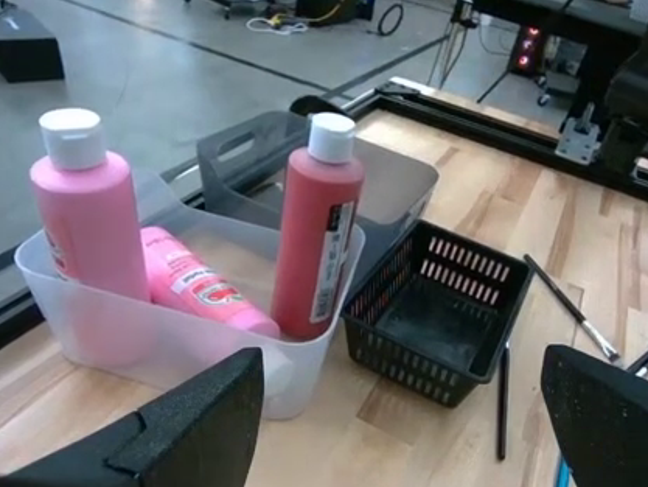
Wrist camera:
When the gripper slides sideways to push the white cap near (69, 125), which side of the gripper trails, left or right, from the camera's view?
right

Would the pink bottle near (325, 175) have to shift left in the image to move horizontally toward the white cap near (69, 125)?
yes

